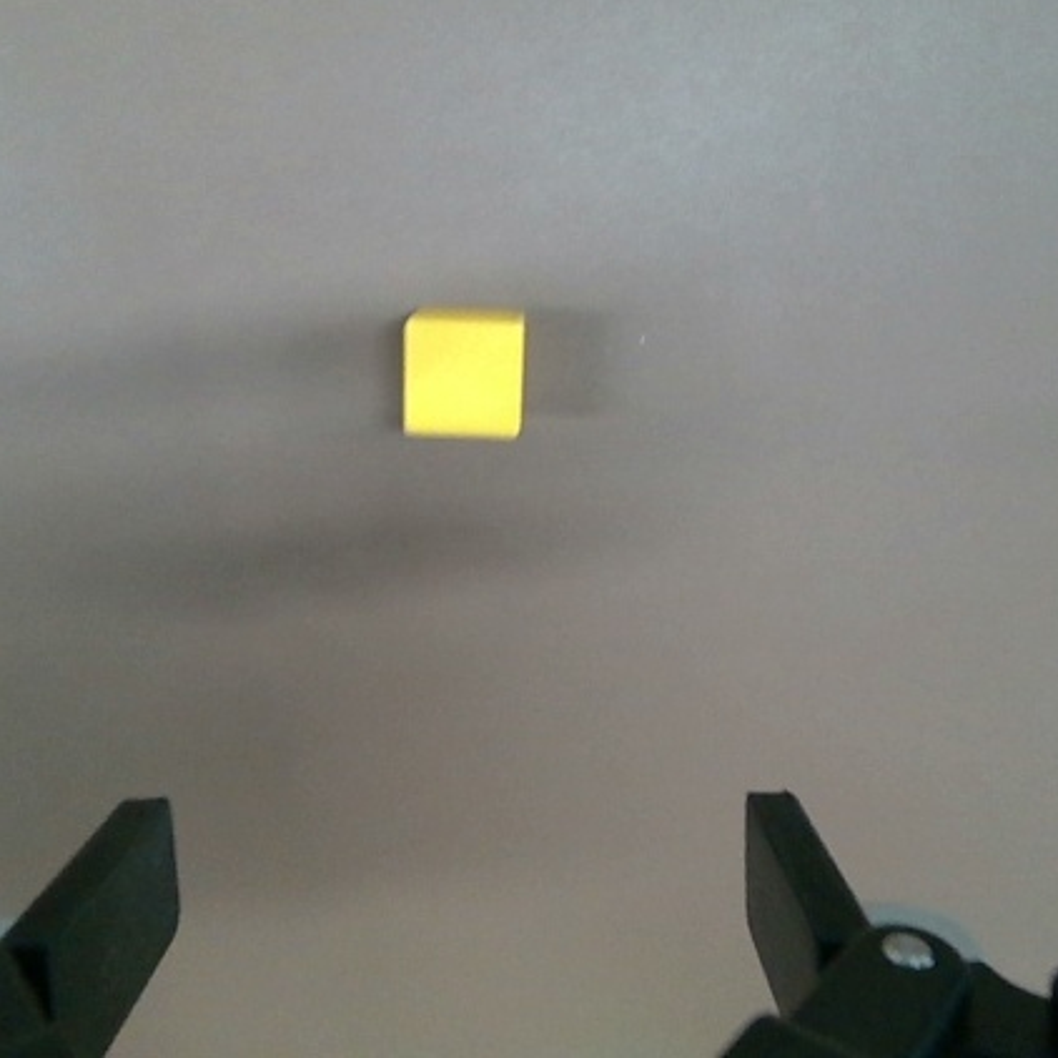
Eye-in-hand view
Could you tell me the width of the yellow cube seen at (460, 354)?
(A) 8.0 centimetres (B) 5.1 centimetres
B
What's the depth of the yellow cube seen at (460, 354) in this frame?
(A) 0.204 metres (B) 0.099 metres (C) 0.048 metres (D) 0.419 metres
D
